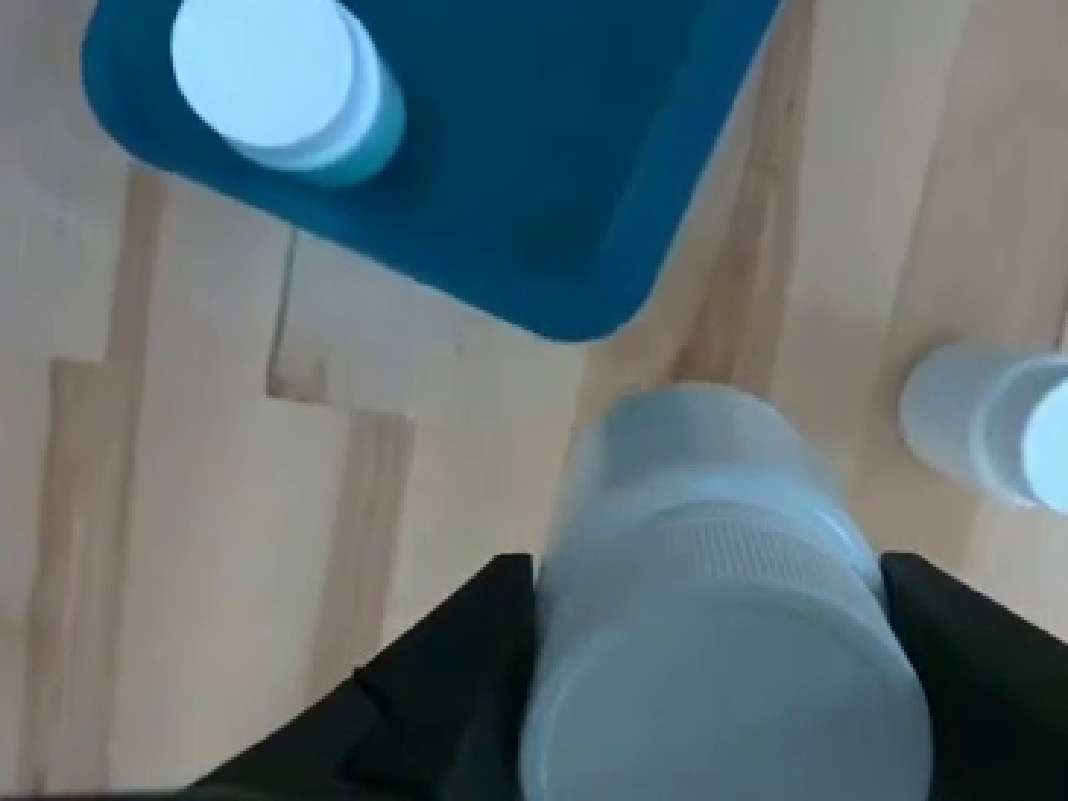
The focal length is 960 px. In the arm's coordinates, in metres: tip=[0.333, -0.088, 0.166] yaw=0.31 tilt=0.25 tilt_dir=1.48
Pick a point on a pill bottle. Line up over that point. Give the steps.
Pill bottle: pixel (712, 700)
Where the gripper would land: (724, 608)
Error right in the image ≈ -0.007 m
Error up in the image ≈ 0.002 m
Image right, in the arm's axes = (cos(yaw), sin(yaw)) = (cos(0.31), sin(0.31)) = (0.952, 0.305)
Image up, in the arm's axes = (-sin(yaw), cos(yaw)) = (-0.305, 0.952)
Move = error right × image right + error up × image up = -0.007 × (0.952, 0.305) + 0.002 × (-0.305, 0.952) = (-0.007, 0.000) m
Goal = tip + move = (0.333, -0.088) + (-0.007, 0.000) = (0.326, -0.088) m
Length of the move = √((-0.007)² + 0.000²) = 0.007 m
Already lined up (within 0.02 m)? 0.007 < 0.02, so yes
